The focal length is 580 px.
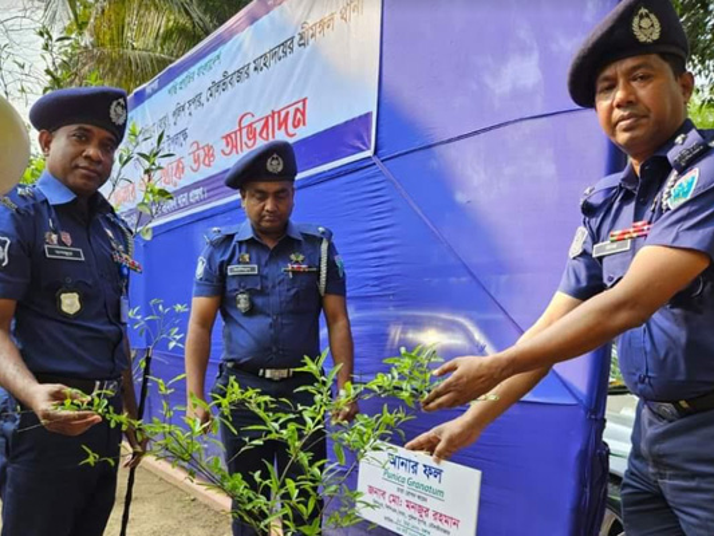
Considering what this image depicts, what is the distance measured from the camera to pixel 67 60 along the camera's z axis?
3071mm

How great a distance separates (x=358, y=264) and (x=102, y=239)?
1237 mm

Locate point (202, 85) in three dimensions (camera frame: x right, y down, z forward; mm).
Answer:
(-1115, -1322, 4163)

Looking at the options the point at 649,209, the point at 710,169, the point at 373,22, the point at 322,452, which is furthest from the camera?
the point at 373,22

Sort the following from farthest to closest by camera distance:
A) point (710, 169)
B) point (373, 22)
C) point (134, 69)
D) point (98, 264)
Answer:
point (134, 69) → point (373, 22) → point (98, 264) → point (710, 169)

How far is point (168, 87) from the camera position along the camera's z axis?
15.4 feet

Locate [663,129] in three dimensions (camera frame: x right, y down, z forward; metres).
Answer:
(0.68, -0.31, 1.30)

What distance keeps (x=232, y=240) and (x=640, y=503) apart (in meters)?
1.79

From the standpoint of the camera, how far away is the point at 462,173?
233cm

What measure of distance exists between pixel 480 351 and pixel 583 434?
48 cm

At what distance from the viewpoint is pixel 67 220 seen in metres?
1.79

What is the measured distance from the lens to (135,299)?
505 cm

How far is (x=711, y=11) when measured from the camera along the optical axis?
5.29 meters

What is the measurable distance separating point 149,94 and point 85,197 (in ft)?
11.6

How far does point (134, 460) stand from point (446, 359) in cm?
129

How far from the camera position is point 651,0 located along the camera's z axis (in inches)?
51.8

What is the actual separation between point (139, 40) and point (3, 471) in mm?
8632

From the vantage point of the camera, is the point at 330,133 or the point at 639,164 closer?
the point at 639,164

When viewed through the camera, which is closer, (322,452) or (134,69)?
(322,452)

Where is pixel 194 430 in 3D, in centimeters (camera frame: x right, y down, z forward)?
(-32, 32, 114)

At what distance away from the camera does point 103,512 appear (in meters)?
1.84

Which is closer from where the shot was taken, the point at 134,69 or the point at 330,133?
the point at 330,133

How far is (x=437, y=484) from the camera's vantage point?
7.55ft
